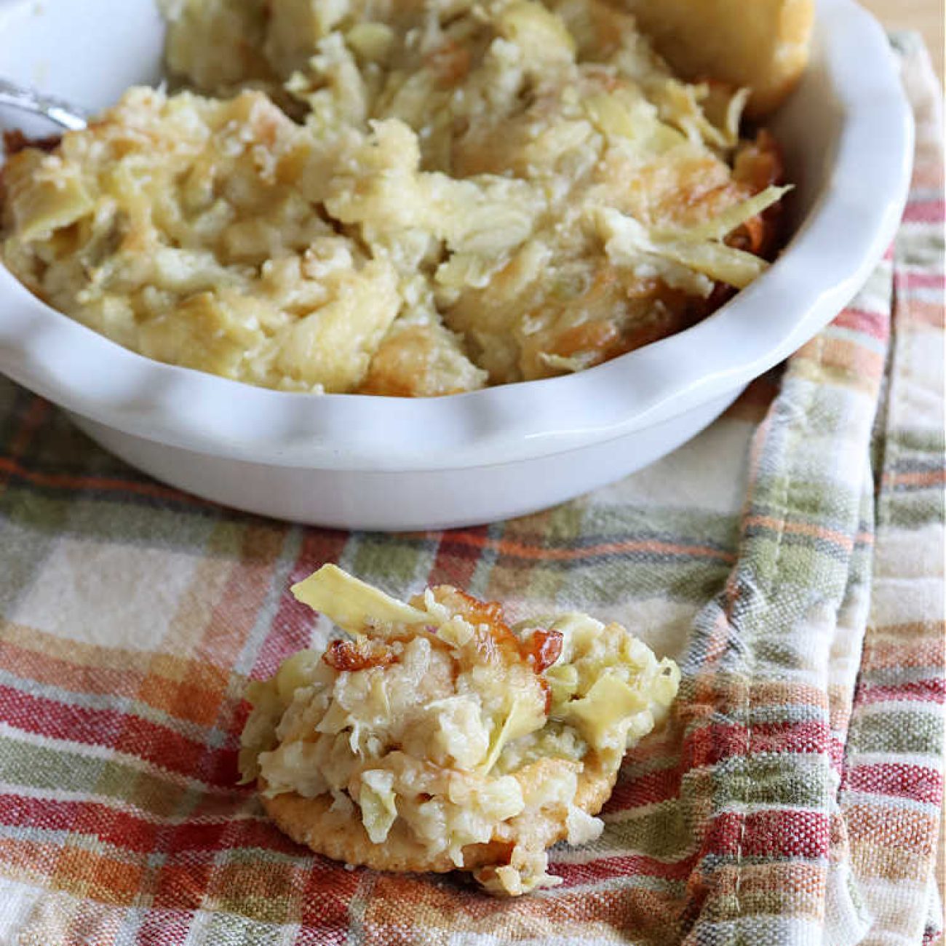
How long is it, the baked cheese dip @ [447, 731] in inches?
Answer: roughly 2.3 inches
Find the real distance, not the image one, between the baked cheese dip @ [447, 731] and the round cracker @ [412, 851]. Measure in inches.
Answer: roughly 0.7 inches
